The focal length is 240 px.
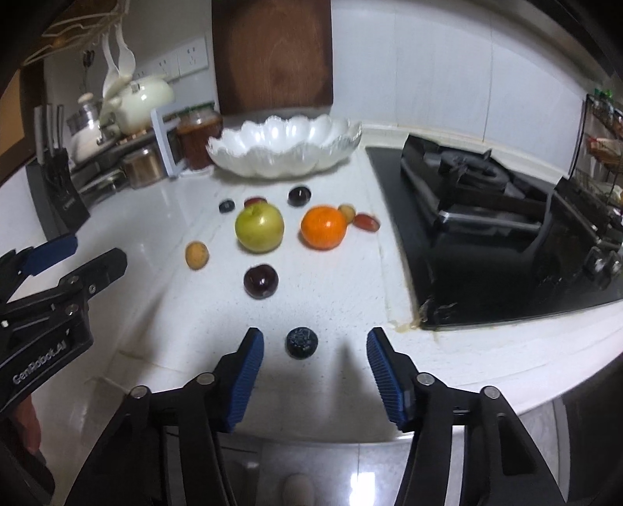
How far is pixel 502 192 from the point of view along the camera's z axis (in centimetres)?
26.7

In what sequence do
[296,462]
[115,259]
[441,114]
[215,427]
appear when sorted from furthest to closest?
[441,114], [296,462], [115,259], [215,427]

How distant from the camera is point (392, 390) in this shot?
0.242 feet

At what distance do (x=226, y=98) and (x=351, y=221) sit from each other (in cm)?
45.8

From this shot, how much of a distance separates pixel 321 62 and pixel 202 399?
1.860 ft

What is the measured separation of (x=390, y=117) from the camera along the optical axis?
1.550 feet

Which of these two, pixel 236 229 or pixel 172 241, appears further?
pixel 172 241

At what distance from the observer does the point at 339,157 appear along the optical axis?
1.124 ft

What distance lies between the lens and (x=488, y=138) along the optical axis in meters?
0.451

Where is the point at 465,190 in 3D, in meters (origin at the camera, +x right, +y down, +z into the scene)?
(0.177, -0.091, 0.233)

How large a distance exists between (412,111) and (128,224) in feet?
2.121

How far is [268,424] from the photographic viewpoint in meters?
0.125

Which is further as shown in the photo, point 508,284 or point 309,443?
point 508,284

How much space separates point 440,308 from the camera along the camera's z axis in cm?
17.0

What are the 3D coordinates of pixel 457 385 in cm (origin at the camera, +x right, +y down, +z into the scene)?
(10.0, 8.2, 13.1)

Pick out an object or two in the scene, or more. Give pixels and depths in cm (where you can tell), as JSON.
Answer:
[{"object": "green apple", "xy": [259, 228], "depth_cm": 21.2}, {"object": "dark plum", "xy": [260, 281], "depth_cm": 18.6}, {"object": "white scalloped bowl", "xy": [284, 148]}, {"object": "black gas stove", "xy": [487, 218], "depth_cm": 24.9}, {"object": "blueberry", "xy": [301, 341], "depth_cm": 15.5}, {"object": "tan longan", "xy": [197, 255], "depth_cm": 21.9}]

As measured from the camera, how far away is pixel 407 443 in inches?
4.39

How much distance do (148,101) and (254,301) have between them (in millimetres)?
517
